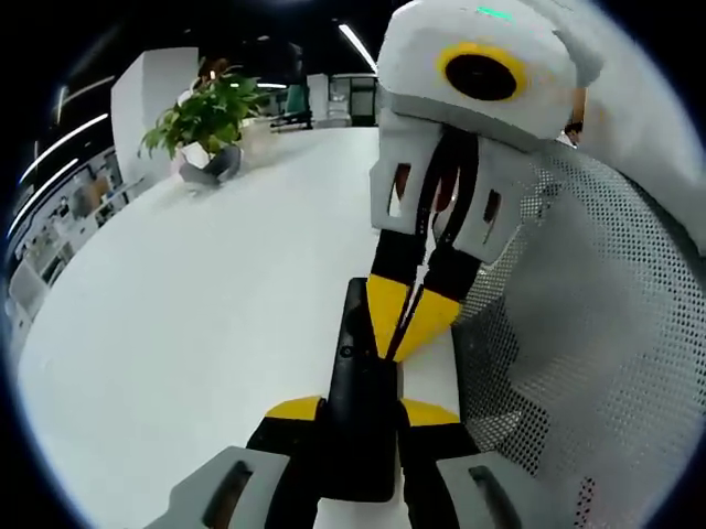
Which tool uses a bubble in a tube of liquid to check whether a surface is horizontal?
A spirit level
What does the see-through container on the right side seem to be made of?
Mesh with small holes
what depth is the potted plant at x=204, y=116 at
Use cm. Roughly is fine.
36
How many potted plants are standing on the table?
There is one potted plant on the table.
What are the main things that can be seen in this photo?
A white table, a leafy potted plant, a long black object, a mesh container and two grippers with yellow tips.
